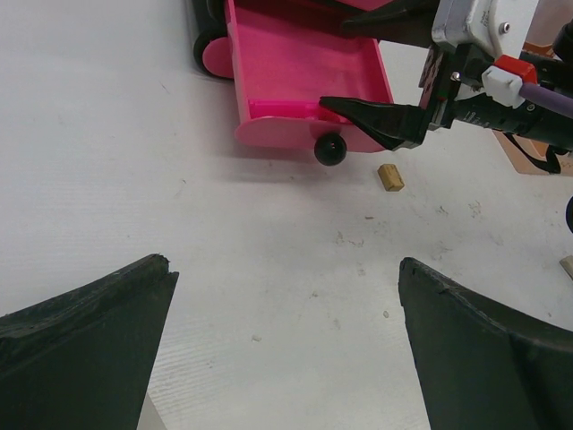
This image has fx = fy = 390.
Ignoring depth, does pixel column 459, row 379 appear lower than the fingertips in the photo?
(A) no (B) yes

B

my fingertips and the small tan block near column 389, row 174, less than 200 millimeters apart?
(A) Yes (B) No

B

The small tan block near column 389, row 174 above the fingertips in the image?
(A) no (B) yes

B

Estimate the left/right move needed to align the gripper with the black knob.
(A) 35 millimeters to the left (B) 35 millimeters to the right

B

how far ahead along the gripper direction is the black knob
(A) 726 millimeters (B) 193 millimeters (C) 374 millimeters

B

